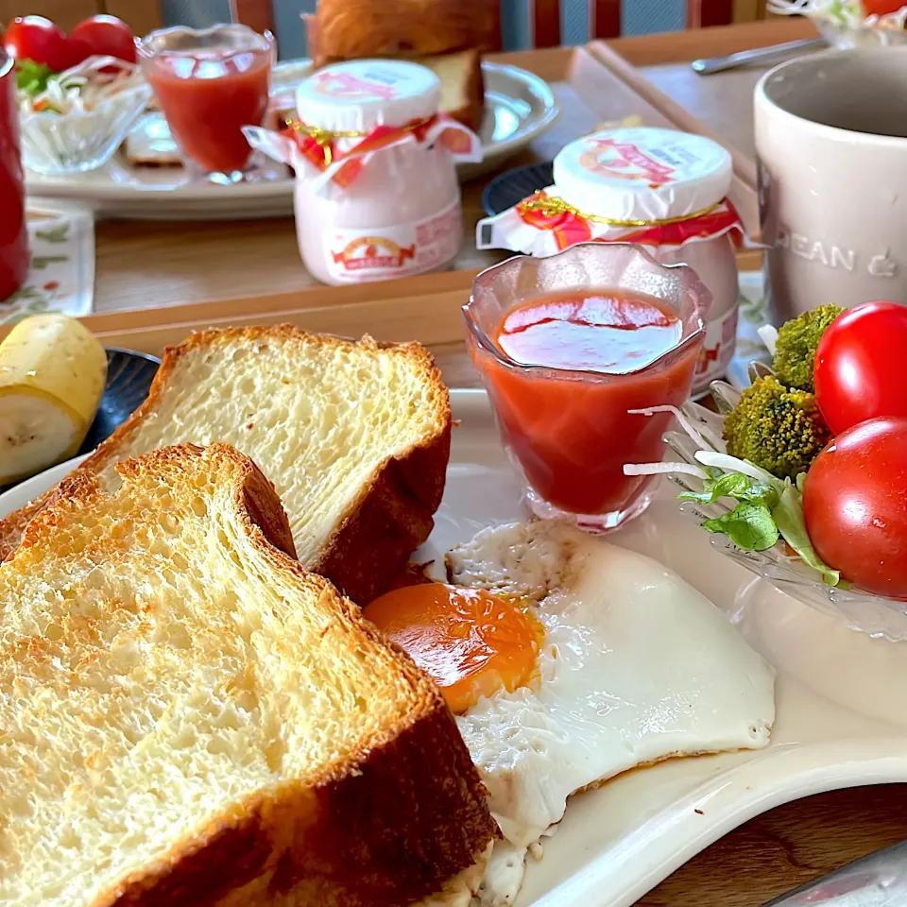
Physically, out of the white plate in background at (x=275, y=185) and the gold ribbon tie on jar at (x=569, y=209), the larger is the white plate in background.
From the image, the width of the frilled glass cup at (x=585, y=404) is estimated at 59 millimeters.
From the camera's viewpoint, the closer of the white plate in background at (x=275, y=185) and the gold ribbon tie on jar at (x=569, y=209) is the gold ribbon tie on jar.
The frilled glass cup at (x=585, y=404) sits 450 millimeters from the camera.
